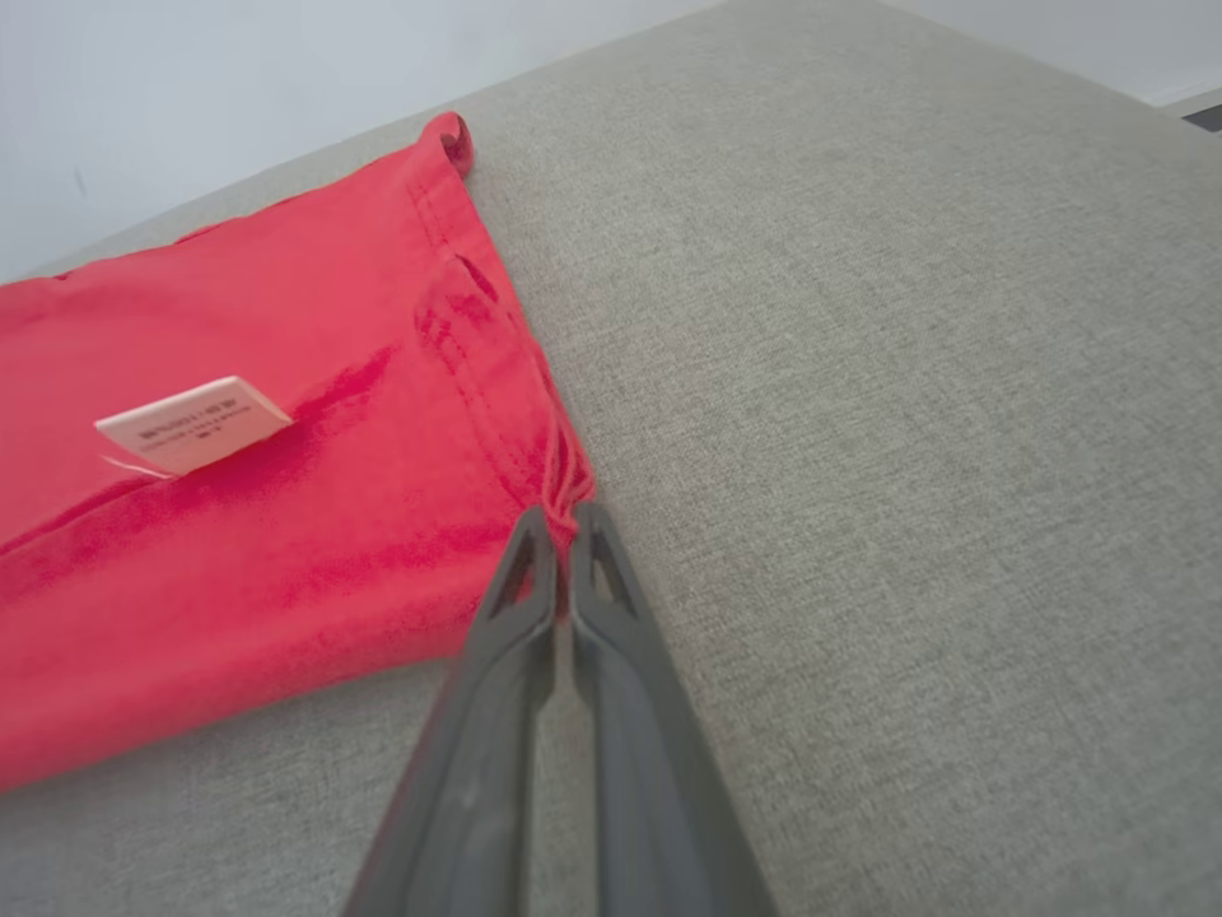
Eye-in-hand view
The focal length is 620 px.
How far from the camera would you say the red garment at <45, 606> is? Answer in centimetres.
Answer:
approx. 13.4 cm
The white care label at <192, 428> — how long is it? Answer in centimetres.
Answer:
approx. 3.3 cm
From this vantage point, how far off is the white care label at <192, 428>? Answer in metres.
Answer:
approx. 0.139 m
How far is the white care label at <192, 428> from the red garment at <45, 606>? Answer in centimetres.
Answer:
approx. 5.0 cm
